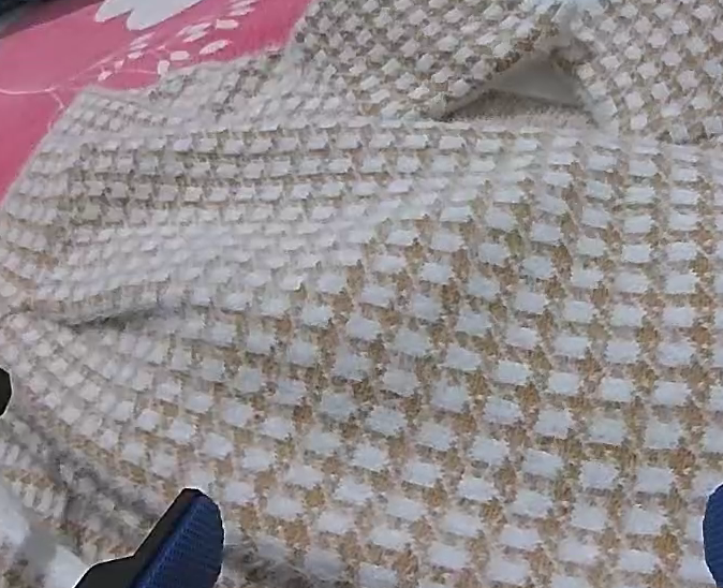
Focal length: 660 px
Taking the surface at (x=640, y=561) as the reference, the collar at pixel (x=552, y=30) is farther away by 135 mm.
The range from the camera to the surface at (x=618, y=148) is 193 mm.
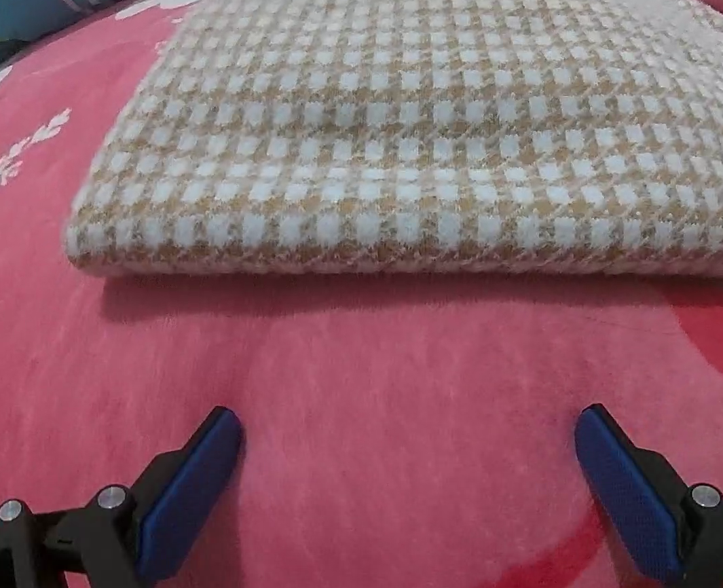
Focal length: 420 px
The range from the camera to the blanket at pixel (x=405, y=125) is 129 mm.
